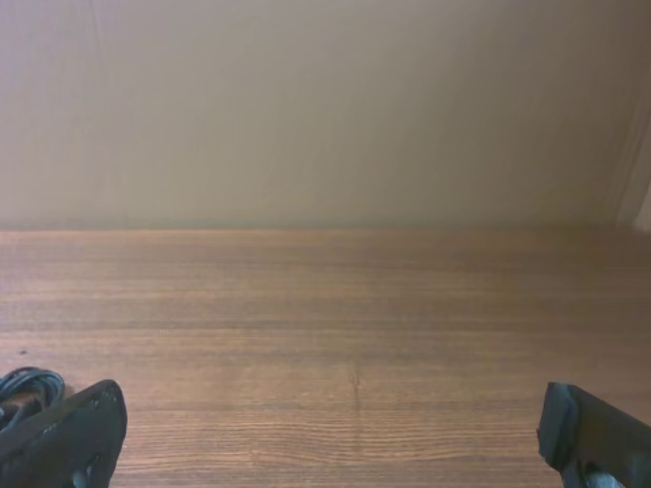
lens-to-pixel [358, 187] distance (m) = 0.625
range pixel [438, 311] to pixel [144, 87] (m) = 0.444
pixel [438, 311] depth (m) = 0.447
